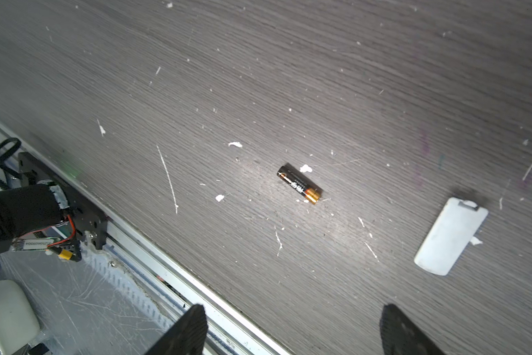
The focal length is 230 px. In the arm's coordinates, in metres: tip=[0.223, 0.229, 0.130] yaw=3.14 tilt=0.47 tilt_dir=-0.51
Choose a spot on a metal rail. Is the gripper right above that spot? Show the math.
Metal rail: pixel (209, 297)
Going straight down, the gripper lands at: (346, 214)
Error right in the image ≈ -0.169 m
Error up in the image ≈ -0.131 m
Image right, in the arm's axes = (cos(yaw), sin(yaw)) = (cos(3.14), sin(3.14)) = (-1.000, 0.002)
Image up, in the arm's axes = (-sin(yaw), cos(yaw)) = (-0.002, -1.000)
Move = error right × image right + error up × image up = -0.169 × (-1.000, 0.002) + (-0.131) × (-0.002, -1.000) = (0.169, 0.131) m
Goal = tip + move = (0.223, 0.229) + (0.169, 0.131) = (0.392, 0.360) m
Distance to move = √(0.169² + 0.131²) = 0.214 m
Lined up (within 0.02 m)? 0.214 ≥ 0.02, so no
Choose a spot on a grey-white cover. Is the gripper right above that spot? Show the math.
Grey-white cover: pixel (449, 235)
Going straight down, the gripper lands at: (346, 214)
Error right in the image ≈ 0.077 m
Error up in the image ≈ -0.004 m
Image right, in the arm's axes = (cos(yaw), sin(yaw)) = (cos(3.14), sin(3.14)) = (-1.000, 0.002)
Image up, in the arm's axes = (-sin(yaw), cos(yaw)) = (-0.002, -1.000)
Move = error right × image right + error up × image up = 0.077 × (-1.000, 0.002) + (-0.004) × (-0.002, -1.000) = (-0.077, 0.004) m
Goal = tip + move = (0.223, 0.229) + (-0.077, 0.004) = (0.146, 0.233) m
Distance to move = √((-0.077)² + 0.004²) = 0.077 m
Lined up (within 0.02 m)? 0.077 ≥ 0.02, so no
